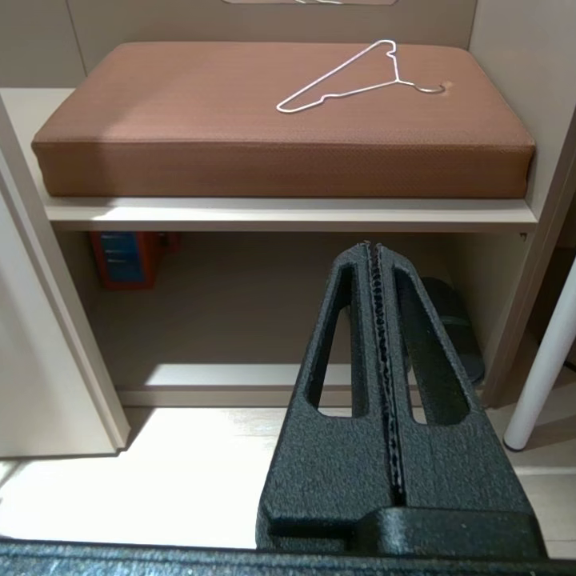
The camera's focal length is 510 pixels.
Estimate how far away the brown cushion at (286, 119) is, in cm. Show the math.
Physical span ≈ 65.8 cm
Endpoints: (50, 118), (519, 121)
Apparent span = √((519 − 50)² + (121 − 118)²) = 469 px
Distance from the camera = focal length × physical span / apparent span = 510 × 65.8 / 469 = 71.6 cm
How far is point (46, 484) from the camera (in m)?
0.845
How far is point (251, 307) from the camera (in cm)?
107.7
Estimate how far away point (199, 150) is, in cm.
68.3
